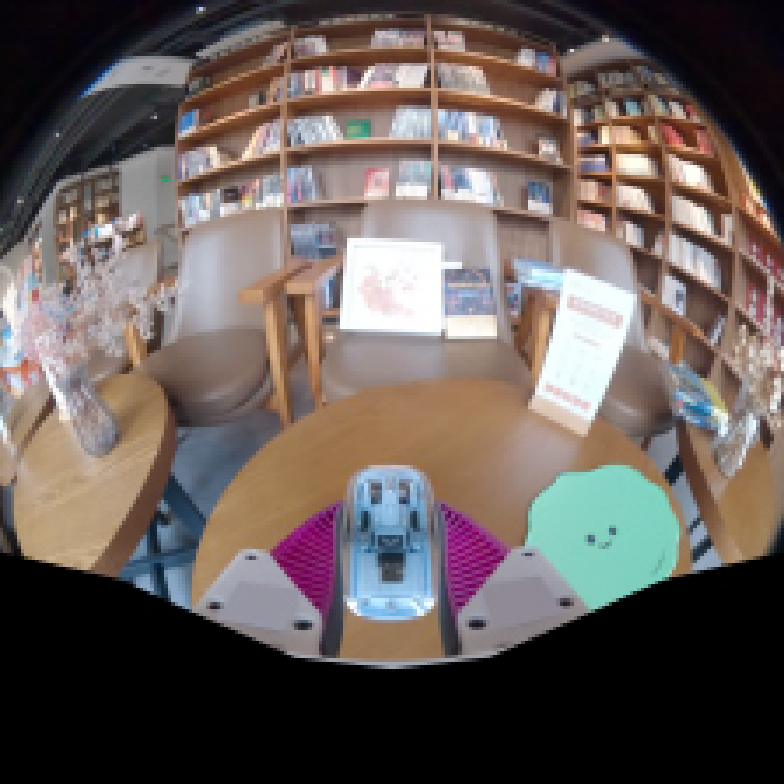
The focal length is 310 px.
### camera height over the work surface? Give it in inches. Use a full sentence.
The lens's height over the work surface is 11.1 in.

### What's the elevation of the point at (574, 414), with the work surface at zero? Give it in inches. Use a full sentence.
Measured up from the work surface, the point at (574, 414) is at 0.8 in.

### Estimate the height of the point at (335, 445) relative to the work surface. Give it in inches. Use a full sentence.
Measured up from the work surface, the point at (335, 445) is at 0.0 in.

